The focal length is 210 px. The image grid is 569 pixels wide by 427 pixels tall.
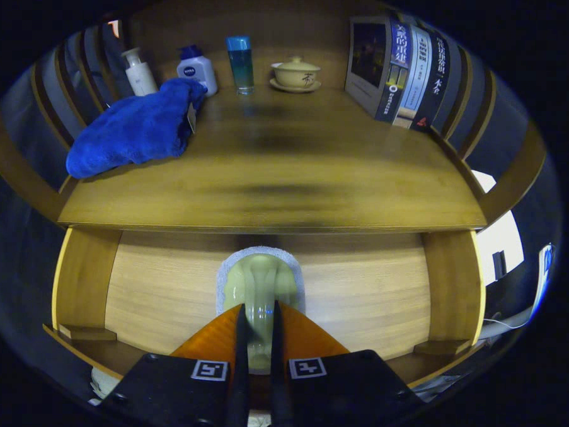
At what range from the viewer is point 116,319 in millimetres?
180

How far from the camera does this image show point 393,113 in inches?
9.14

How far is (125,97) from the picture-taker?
8.93 inches

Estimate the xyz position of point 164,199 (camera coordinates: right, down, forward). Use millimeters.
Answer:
(-109, -16, 165)

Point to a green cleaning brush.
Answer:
[259, 286]

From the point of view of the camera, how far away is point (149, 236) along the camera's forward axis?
0.259m

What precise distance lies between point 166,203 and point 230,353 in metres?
0.150

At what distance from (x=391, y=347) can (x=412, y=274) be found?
0.403ft

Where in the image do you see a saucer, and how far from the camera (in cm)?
[292,89], 27.8 cm

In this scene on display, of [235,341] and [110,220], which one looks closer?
[235,341]

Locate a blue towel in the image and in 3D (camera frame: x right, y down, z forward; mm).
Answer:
[134,128], at (-142, -100, 146)

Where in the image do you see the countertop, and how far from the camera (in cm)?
[292,192], 17.3 cm

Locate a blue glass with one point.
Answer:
(241, 62)

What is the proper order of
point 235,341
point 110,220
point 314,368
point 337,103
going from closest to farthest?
point 314,368 < point 235,341 < point 110,220 < point 337,103

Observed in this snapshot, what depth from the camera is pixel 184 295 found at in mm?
216

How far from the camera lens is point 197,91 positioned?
218 millimetres

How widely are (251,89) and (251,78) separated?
0.081ft

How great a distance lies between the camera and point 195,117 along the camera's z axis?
246mm

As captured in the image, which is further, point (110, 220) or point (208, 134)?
point (208, 134)

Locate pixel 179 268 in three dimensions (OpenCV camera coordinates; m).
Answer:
(-0.136, 0.081, 0.235)

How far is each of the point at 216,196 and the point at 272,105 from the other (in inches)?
7.90

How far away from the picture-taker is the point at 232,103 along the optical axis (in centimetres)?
27.3
